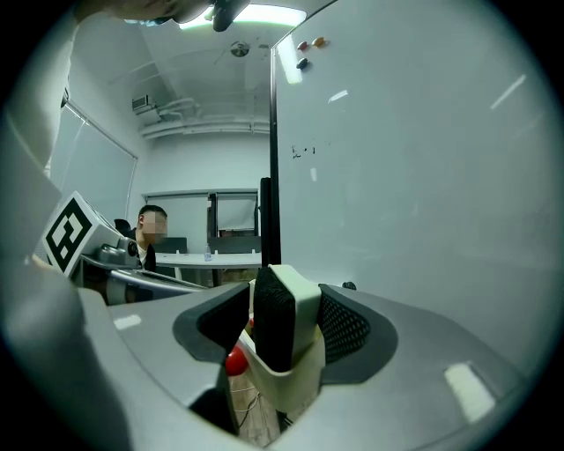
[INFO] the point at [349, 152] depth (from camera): 5 in
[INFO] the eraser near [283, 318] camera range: 3 in
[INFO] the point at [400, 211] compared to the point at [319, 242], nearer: The point at [400, 211]
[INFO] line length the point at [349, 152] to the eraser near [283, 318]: 7 in
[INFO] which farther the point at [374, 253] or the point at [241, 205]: The point at [241, 205]
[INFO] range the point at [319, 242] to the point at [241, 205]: 89 in
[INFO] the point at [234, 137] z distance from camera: 81 in
